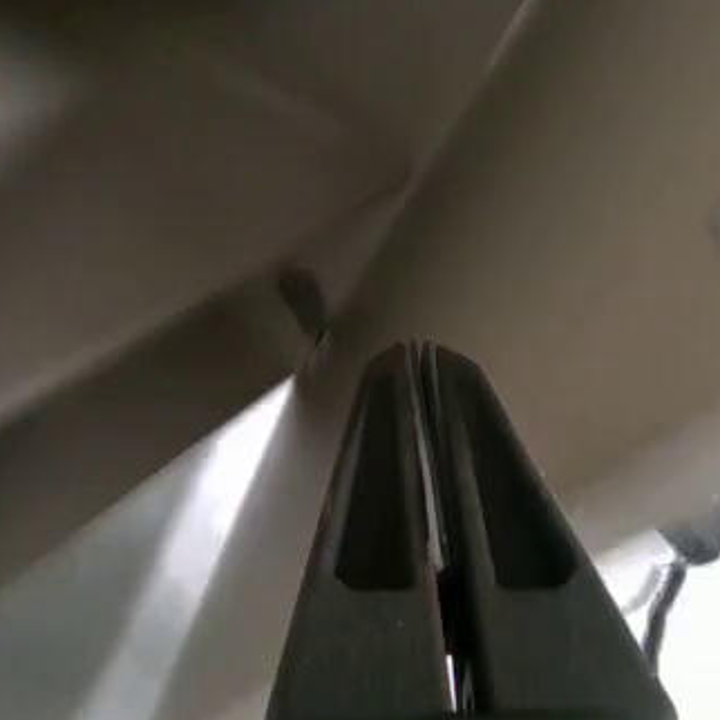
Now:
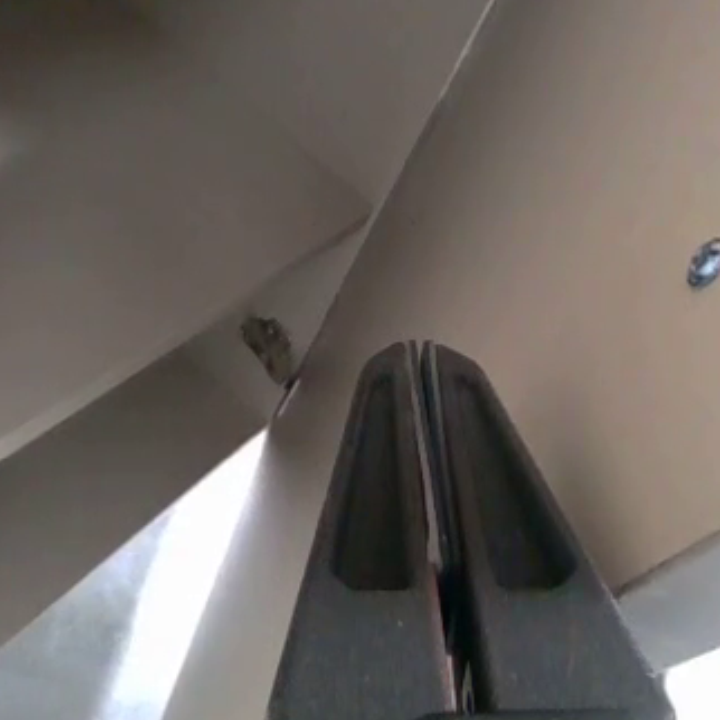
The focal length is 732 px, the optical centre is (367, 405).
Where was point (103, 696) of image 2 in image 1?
[128, 617]
